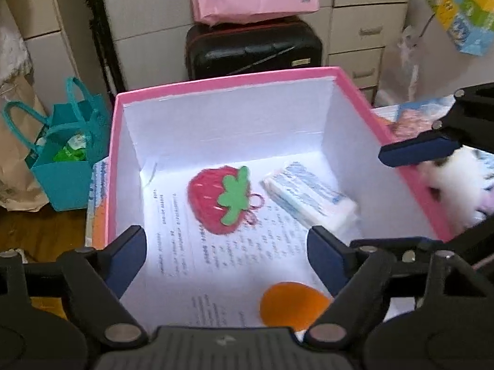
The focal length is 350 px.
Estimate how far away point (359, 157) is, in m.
0.293
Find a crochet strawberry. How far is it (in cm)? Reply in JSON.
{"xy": [219, 201], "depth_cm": 29.7}
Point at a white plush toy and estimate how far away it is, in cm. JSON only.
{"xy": [453, 185], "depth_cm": 26.8}
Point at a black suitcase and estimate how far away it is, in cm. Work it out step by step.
Pixel: (252, 47)
Edges: (185, 52), (321, 42)
Size in pixels = √((321 − 185)² + (52 − 42)²) = 136 px
Real size ≈ 36.1 cm
Depth = focal length × real size ÷ size in pixels = 350 × 36.1 ÷ 136 = 92.9 cm
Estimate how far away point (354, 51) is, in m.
1.212
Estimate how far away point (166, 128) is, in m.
0.327
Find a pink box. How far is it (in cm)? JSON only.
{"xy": [397, 166], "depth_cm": 22.0}
